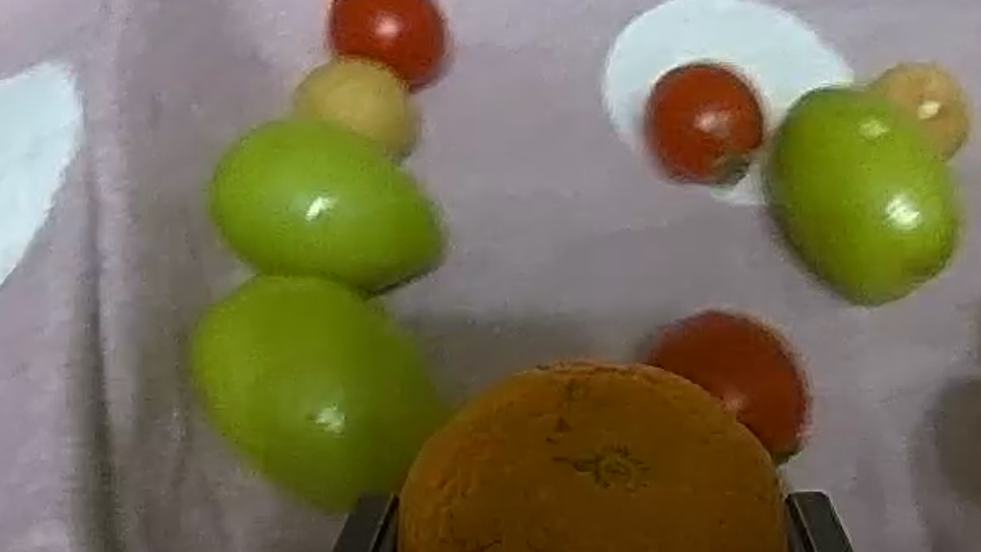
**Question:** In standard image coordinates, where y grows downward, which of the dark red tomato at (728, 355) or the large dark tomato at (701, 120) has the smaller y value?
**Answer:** The large dark tomato.

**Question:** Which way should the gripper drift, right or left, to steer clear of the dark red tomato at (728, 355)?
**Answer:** Left.

